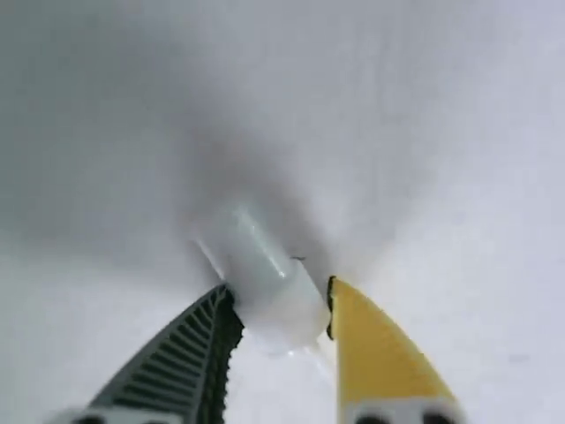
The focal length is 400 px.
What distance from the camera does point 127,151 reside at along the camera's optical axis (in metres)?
0.114

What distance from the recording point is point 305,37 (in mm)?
106

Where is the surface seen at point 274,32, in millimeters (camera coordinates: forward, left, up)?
(105, 2, 48)

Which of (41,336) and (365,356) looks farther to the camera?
(41,336)

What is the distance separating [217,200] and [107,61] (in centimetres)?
4.7

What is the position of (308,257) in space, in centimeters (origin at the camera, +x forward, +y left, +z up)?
(12.9, -0.8, -1.4)

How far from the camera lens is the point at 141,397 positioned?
8.0 cm

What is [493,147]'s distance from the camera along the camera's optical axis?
11.7 cm

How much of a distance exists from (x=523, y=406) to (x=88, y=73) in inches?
7.57

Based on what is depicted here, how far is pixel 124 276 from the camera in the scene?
128 millimetres

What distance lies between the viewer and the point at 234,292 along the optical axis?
0.117m

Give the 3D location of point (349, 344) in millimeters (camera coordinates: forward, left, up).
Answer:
(96, -16, -31)

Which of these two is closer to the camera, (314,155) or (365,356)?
(365,356)

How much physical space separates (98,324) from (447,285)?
11.8 cm

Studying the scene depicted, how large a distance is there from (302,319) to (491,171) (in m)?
0.073

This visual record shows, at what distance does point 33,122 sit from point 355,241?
0.326 feet

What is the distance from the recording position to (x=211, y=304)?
10.9 cm

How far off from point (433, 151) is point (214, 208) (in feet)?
0.221

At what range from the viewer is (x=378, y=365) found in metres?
0.089

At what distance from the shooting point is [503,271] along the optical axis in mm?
134

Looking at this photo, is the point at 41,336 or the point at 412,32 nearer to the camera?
the point at 412,32
